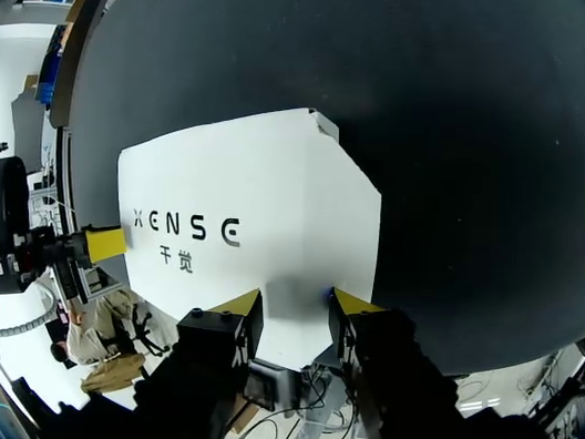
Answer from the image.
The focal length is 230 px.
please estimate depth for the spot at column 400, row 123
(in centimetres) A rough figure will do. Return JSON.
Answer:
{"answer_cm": 11}
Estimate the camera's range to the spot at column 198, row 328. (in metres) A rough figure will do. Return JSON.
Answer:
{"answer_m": 0.07}
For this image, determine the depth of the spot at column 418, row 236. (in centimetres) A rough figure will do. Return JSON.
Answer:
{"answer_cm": 12}
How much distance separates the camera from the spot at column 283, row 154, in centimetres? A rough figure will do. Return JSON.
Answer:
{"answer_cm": 10}
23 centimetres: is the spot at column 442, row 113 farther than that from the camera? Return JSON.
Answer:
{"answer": false}
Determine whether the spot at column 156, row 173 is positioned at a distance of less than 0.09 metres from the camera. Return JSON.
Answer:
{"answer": false}
